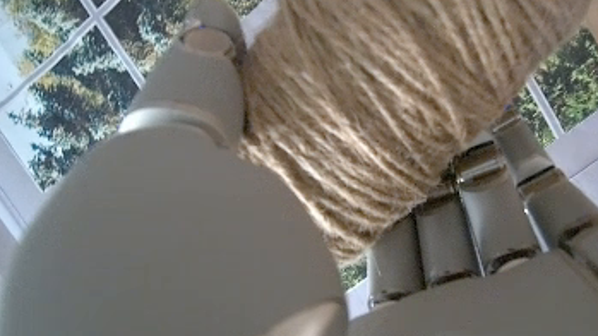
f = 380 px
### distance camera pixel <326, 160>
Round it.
about 9 cm

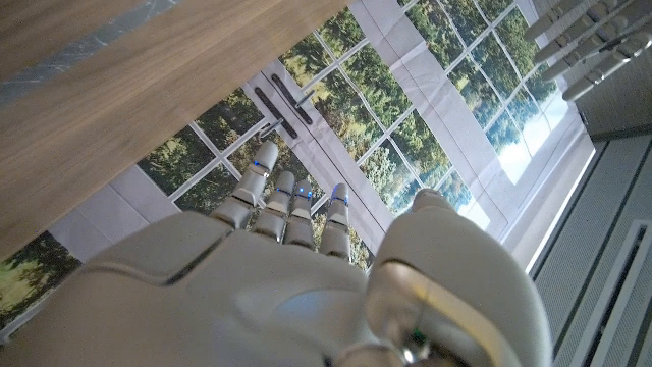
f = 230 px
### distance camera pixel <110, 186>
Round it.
about 39 cm

